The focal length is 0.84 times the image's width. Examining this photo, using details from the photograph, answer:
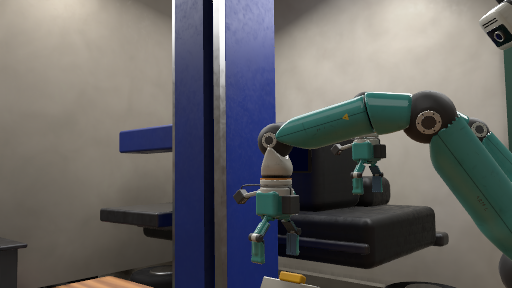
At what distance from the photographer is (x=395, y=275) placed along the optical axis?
400.2cm

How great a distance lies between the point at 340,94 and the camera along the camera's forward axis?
447.0 cm

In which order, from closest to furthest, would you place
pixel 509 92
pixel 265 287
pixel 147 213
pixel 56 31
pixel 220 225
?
1. pixel 265 287
2. pixel 220 225
3. pixel 147 213
4. pixel 509 92
5. pixel 56 31

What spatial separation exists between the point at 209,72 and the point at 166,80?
2.227 meters

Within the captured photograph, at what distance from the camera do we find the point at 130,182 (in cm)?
410.9

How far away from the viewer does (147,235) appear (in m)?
3.833

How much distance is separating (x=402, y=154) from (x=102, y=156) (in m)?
2.760

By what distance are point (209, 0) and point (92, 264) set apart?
8.491 feet

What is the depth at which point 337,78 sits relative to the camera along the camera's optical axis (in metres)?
4.502

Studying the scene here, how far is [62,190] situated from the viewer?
11.867 ft

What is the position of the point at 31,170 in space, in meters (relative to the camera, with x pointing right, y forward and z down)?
(-1.795, 3.440, 0.212)

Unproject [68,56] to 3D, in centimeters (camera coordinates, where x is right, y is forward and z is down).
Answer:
(-162.2, 372.1, -75.7)

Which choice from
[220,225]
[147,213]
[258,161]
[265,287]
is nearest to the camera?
[265,287]

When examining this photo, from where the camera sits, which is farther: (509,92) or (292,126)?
(509,92)

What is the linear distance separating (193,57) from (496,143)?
170.9 centimetres

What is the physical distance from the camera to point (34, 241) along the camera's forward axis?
134.92 inches

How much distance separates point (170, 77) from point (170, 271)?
6.470ft

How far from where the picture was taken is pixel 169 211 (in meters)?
2.749

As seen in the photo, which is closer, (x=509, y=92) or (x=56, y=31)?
(x=509, y=92)

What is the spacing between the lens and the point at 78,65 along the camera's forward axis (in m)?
3.784

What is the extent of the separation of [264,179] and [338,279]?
3.759 meters

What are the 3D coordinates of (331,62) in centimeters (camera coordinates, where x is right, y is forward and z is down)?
(80.0, 455.8, -86.4)

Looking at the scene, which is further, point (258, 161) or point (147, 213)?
point (147, 213)
